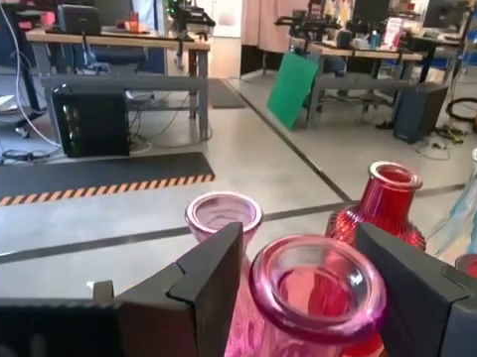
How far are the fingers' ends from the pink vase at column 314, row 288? 0.024 m
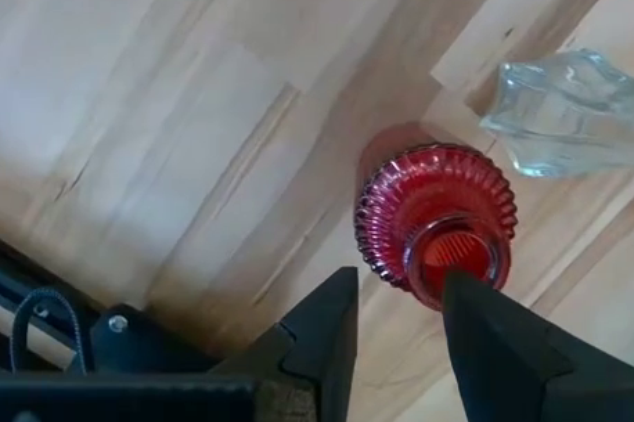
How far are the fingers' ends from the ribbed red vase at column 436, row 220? 0.025 m
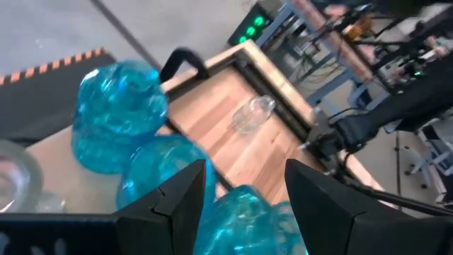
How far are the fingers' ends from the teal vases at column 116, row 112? 0.102 m
